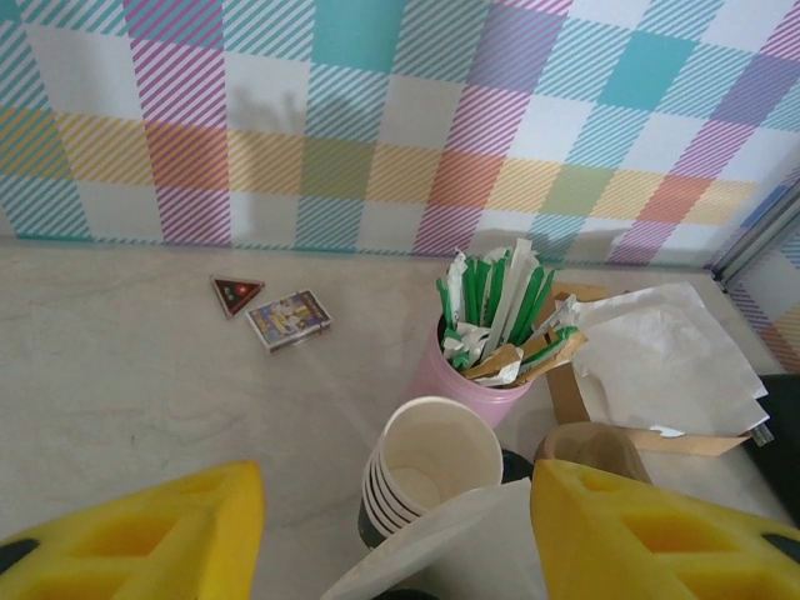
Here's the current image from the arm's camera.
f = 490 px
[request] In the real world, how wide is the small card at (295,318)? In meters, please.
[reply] 0.086 meters
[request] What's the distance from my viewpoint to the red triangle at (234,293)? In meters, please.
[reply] 0.606 meters
